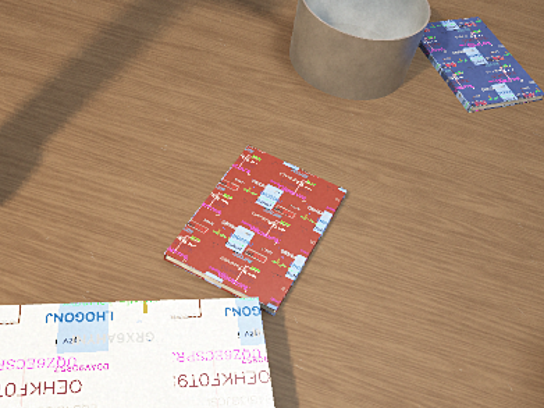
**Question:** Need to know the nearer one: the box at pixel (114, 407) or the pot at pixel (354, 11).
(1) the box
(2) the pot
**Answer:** 1

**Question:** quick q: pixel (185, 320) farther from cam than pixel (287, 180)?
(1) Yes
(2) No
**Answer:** 2

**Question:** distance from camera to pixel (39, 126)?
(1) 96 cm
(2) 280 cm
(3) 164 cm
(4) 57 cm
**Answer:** 1

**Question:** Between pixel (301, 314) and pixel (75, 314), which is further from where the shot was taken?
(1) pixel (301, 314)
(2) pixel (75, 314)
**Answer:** 1

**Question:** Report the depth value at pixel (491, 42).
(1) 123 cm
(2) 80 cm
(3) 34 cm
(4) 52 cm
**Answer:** 1

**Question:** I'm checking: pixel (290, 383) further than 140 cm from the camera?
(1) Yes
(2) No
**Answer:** 2

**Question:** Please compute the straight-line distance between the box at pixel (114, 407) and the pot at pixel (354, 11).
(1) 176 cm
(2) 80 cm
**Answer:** 2

